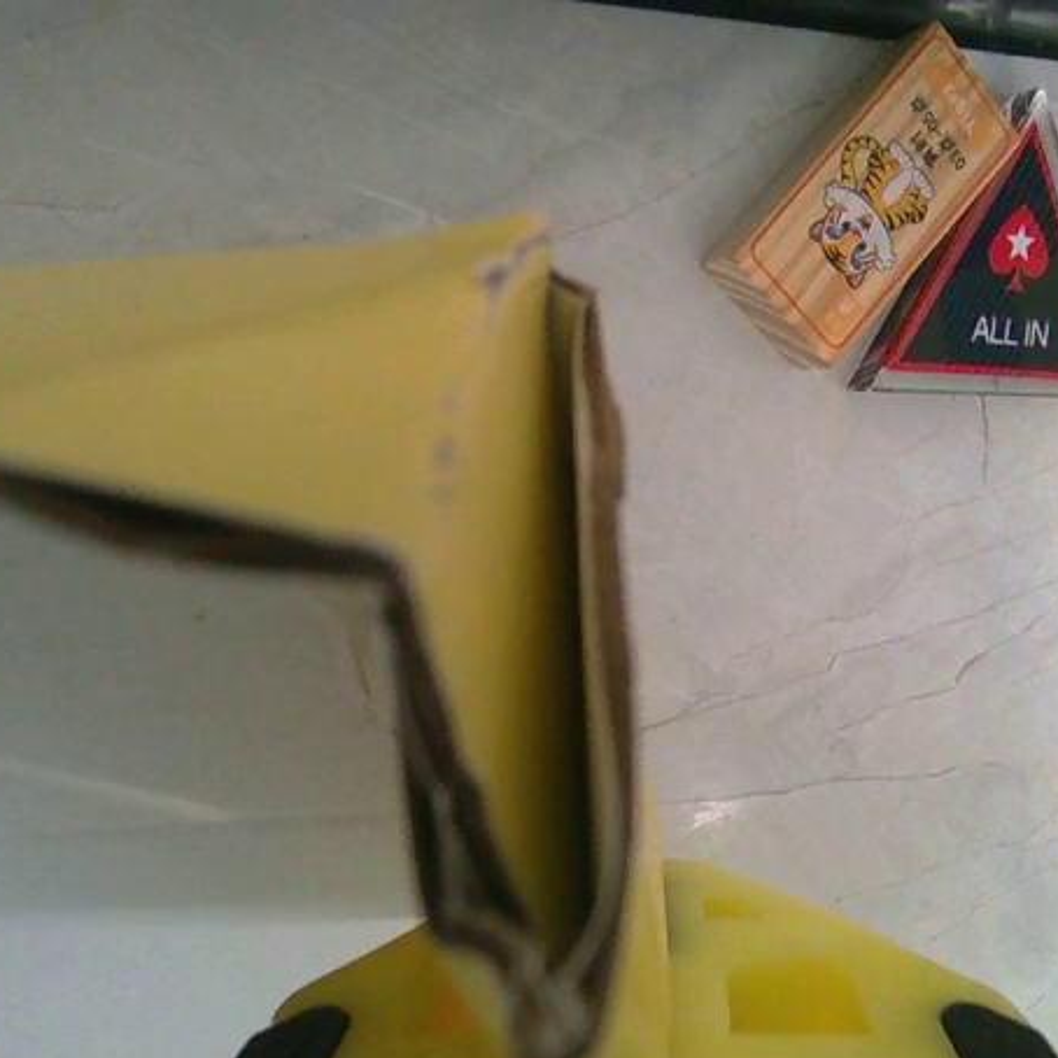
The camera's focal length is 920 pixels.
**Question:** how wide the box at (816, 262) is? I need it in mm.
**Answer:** 30 millimeters

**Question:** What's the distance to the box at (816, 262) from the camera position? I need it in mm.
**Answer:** 167 millimeters

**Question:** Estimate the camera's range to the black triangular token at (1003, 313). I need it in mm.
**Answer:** 189 millimeters

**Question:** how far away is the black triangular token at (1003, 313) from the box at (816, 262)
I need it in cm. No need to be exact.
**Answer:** 5 centimeters

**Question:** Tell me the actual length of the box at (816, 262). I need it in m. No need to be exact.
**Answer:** 0.06 meters

